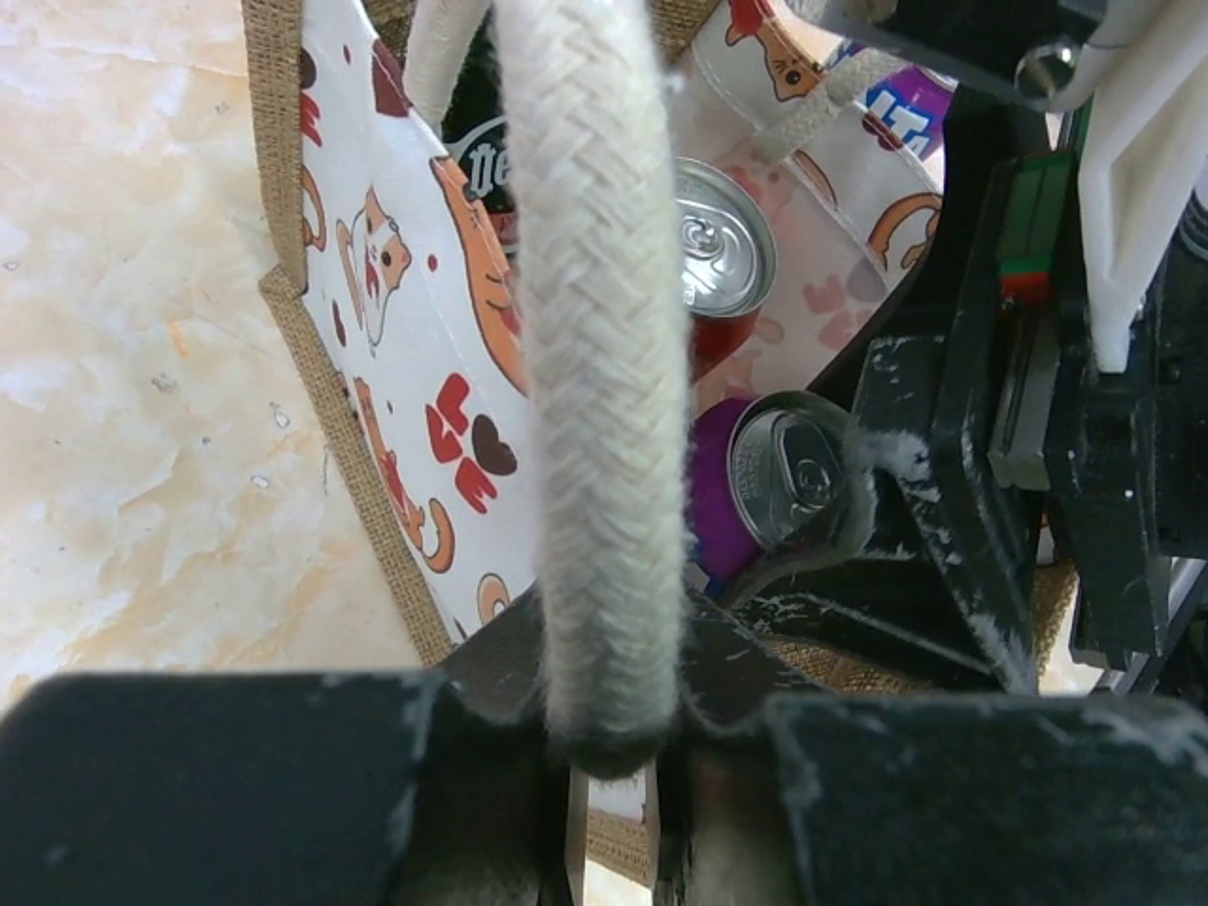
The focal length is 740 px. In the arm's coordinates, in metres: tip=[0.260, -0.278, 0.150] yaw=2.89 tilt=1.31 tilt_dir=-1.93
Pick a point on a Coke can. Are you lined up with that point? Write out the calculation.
Coke can: at (727, 240)
Where the gripper would land if it went straight down: (484, 650)
Offset right in the picture ≈ 0.041 m
Offset up in the picture ≈ 0.103 m
Picture right, in the arm's axes = (cos(yaw), sin(yaw)) = (cos(2.89), sin(2.89)) = (-0.969, 0.249)
Picture up, in the arm's axes = (-sin(yaw), cos(yaw)) = (-0.249, -0.969)
Move = offset right × picture right + offset up × picture up = 0.041 × (-0.969, 0.249) + 0.103 × (-0.249, -0.969) = (-0.065, -0.090) m
Target = tip + move = (0.260, -0.278) + (-0.065, -0.090) = (0.195, -0.368) m
Distance to move = √((-0.065)² + (-0.090)²) = 0.111 m
Lined up (within 0.02 m)? 0.111 ≥ 0.02, so no
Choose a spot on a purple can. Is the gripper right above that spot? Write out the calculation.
Purple can: at (912, 102)
Where the gripper would land if it went straight down: (484, 650)
Offset right in the picture ≈ 0.140 m
Offset up in the picture ≈ 0.213 m
Picture right, in the arm's axes = (cos(yaw), sin(yaw)) = (cos(2.89), sin(2.89)) = (-0.969, 0.249)
Picture up, in the arm's axes = (-sin(yaw), cos(yaw)) = (-0.249, -0.969)
Move = offset right × picture right + offset up × picture up = 0.140 × (-0.969, 0.249) + 0.213 × (-0.249, -0.969) = (-0.189, -0.172) m
Target = tip + move = (0.260, -0.278) + (-0.189, -0.172) = (0.071, -0.450) m
Distance to move = √((-0.189)² + (-0.172)²) = 0.256 m
Lined up (within 0.02 m)? 0.256 ≥ 0.02, so no
